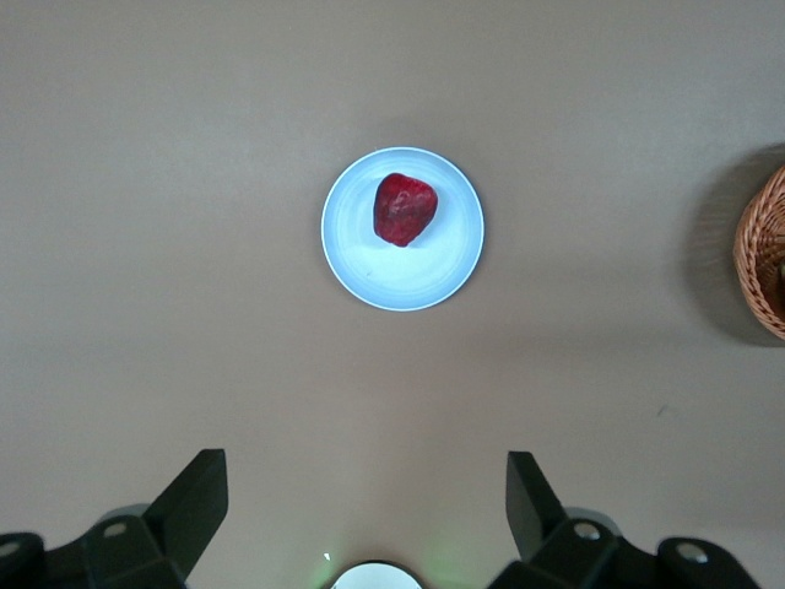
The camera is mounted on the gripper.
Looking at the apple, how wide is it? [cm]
The span of the apple from edge to edge is 7 cm.
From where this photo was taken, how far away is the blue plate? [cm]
The depth of the blue plate is 61 cm.
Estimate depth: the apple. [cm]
Judging by eye, the apple is 53 cm from the camera.
